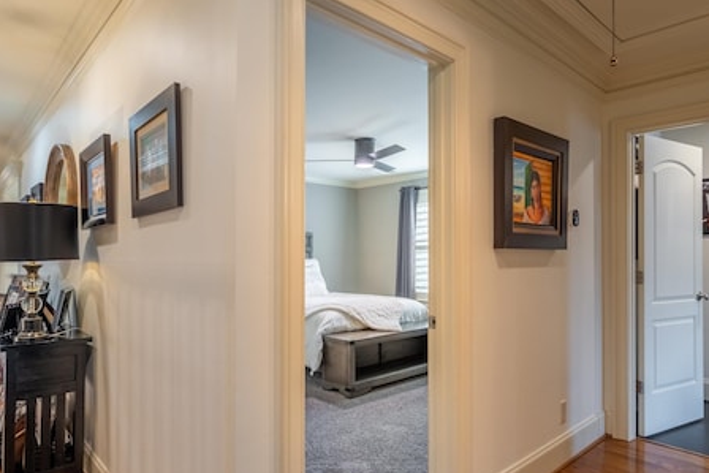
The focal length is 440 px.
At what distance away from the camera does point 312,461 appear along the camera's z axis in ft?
8.59

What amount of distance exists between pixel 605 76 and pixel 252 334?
10.1 ft

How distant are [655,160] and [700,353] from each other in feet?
4.98

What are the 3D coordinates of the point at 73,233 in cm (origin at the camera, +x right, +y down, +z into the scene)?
(-155, -2, 228)

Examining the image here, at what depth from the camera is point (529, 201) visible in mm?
2413

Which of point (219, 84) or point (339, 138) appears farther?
point (339, 138)

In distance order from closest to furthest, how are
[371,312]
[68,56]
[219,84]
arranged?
[219,84], [68,56], [371,312]

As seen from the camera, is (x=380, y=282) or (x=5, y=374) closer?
(x=5, y=374)

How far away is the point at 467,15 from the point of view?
211cm

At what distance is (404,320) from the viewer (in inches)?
190

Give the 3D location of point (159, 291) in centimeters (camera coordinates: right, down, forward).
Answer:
(-76, 21, 162)

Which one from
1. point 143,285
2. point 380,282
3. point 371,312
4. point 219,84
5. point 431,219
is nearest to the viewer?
point 219,84

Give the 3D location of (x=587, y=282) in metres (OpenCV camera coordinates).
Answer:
(1.47, 0.30, 3.05)

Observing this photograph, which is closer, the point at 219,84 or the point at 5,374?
the point at 219,84

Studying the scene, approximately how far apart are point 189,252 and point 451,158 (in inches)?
47.3

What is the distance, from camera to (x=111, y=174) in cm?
201

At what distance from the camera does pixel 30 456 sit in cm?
198

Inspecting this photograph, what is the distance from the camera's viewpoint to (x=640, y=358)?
127 inches

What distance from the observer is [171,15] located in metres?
1.58

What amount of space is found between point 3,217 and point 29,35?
114 cm

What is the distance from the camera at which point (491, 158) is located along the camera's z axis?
2245mm

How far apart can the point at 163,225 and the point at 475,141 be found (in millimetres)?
1426

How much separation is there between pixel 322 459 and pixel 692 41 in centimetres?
331
